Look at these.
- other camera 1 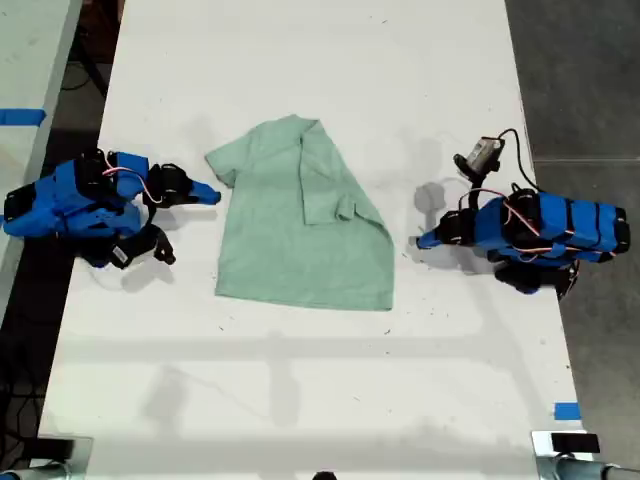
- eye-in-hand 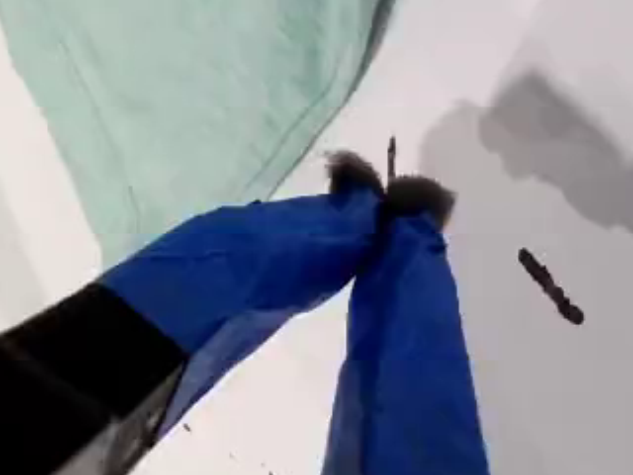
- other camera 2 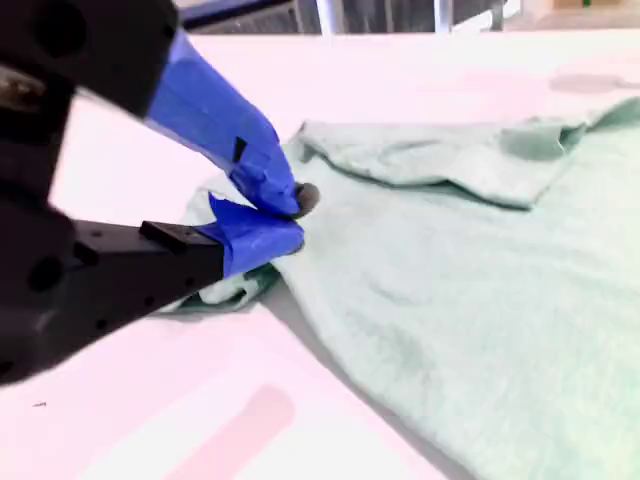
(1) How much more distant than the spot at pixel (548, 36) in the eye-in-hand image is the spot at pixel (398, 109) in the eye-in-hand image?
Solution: ~29 millimetres.
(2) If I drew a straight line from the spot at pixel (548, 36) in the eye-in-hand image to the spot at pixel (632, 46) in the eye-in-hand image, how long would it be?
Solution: ~18 millimetres.
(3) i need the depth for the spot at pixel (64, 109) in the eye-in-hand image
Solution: ~313 millimetres.
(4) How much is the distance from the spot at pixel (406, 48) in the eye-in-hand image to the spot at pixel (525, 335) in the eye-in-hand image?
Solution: ~66 millimetres.
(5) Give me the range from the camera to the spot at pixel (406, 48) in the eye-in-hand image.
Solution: ~209 millimetres.
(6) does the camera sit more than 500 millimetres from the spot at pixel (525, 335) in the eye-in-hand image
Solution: No.
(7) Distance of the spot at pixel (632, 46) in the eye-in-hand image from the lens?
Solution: ~172 millimetres.
